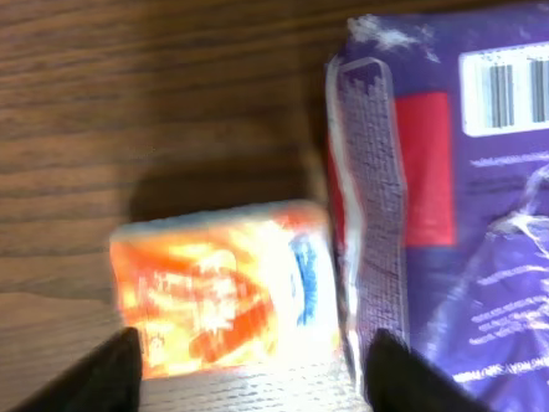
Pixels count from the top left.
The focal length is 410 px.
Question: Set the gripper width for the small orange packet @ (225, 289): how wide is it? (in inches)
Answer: 2.8 in

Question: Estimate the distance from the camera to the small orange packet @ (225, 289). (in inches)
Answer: 5.1 in

